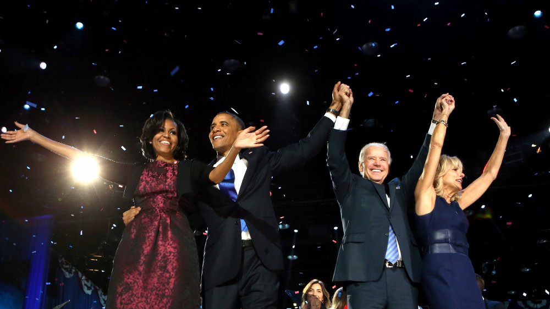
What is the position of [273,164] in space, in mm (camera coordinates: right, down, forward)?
(-7, 52, 2650)

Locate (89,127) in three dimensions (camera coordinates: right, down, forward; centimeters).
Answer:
(-260, -37, 691)

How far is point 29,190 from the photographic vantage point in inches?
335

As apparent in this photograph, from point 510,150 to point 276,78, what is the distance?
13.8 feet

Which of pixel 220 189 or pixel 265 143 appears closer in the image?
pixel 220 189

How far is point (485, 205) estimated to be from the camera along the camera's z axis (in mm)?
9375

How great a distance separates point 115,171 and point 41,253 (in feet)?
27.1

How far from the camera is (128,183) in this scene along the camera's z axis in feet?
7.81

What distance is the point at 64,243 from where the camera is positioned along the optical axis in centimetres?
1071

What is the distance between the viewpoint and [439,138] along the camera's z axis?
257cm

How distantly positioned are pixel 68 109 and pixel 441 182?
17.2 ft

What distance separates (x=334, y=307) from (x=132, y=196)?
126 inches

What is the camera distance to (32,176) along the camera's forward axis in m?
8.19

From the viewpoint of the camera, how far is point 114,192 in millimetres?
8797

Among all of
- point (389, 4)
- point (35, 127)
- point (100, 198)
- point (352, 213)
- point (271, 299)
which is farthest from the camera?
point (100, 198)

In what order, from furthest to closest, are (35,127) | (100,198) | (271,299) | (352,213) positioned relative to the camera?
(100,198) → (35,127) → (352,213) → (271,299)

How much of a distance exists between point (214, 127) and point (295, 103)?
12.9ft

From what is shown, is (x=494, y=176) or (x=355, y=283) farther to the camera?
(x=494, y=176)

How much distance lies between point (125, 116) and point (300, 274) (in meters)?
8.25

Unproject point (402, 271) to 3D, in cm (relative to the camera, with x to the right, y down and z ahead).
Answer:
(62, 57, 241)

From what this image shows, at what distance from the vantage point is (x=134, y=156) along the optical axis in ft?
25.4

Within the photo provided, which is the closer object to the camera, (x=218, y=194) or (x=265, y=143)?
(x=218, y=194)

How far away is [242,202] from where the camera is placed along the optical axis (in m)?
2.39
